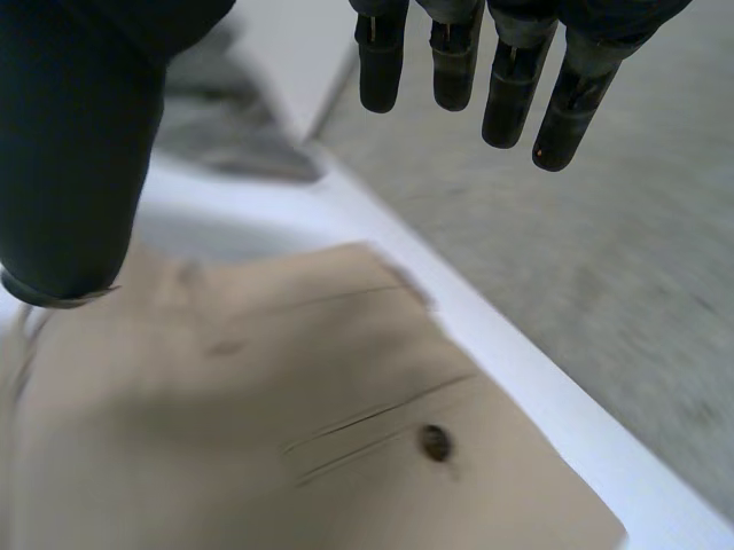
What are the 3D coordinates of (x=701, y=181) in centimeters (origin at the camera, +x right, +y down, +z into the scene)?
(38.5, -10.2, 50.8)

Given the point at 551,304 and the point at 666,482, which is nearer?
the point at 666,482

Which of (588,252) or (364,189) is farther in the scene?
(364,189)

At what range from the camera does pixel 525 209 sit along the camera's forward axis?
0.64 metres

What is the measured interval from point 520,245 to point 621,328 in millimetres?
169

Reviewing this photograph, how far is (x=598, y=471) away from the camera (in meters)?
0.42

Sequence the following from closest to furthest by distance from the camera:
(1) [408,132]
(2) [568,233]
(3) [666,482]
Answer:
(3) [666,482] → (2) [568,233] → (1) [408,132]

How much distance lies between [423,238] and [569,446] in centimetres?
39.7

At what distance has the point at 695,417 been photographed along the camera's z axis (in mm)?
496

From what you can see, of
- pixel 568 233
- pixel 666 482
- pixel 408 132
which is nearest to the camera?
pixel 666 482

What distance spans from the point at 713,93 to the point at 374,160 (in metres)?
0.51

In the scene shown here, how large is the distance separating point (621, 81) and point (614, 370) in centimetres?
36.5

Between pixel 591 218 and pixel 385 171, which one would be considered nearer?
pixel 591 218

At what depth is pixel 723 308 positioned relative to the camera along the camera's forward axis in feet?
1.60

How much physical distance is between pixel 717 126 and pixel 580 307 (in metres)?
0.25

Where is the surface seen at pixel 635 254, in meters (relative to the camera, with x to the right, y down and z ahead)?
(0.333, -0.020, 0.547)

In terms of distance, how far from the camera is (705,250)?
1.643 ft

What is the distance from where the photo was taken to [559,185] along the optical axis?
0.61m

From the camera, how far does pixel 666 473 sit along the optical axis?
1.665 feet

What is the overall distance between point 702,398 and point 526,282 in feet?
0.78

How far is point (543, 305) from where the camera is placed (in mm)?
618

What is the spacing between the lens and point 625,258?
1.819 ft

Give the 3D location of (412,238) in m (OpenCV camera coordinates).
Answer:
(0.076, -0.050, 0.696)
